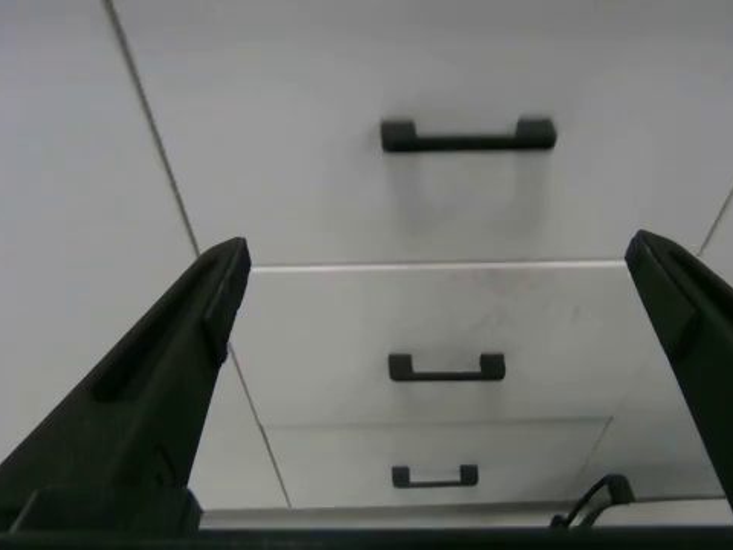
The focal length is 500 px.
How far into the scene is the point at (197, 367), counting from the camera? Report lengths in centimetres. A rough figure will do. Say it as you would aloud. Ten centimetres
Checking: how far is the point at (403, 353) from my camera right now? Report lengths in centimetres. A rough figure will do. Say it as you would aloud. Forty-three centimetres
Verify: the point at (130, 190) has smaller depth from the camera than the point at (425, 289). Yes
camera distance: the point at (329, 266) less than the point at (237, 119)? No
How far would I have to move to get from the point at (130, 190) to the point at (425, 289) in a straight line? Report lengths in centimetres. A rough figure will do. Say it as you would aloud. Twenty-one centimetres
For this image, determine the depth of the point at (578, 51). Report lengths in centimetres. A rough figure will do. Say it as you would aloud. Twenty-five centimetres
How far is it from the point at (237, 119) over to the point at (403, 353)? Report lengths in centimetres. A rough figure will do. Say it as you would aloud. Twenty-three centimetres
